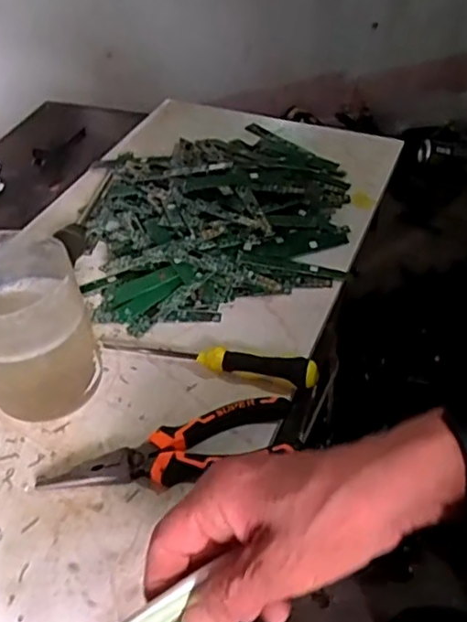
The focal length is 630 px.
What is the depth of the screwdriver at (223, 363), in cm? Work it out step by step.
Edge pixels: (102, 346), (319, 374)
True size across the view ≈ 16.2 cm
Size in the image = √((319 - 102)² + (374 - 346)²) = 219 px
Depth = focal length × true size / size in the image = 630 × 16.2 / 219 = 46.6 cm
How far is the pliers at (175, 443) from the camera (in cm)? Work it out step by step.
Edge pixels: (38, 488), (291, 402)
True size across the view ≈ 17.2 cm
Size in the image = √((291 - 38)² + (488 - 402)²) = 267 px
Depth = focal length × true size / size in the image = 630 × 17.2 / 267 = 40.6 cm
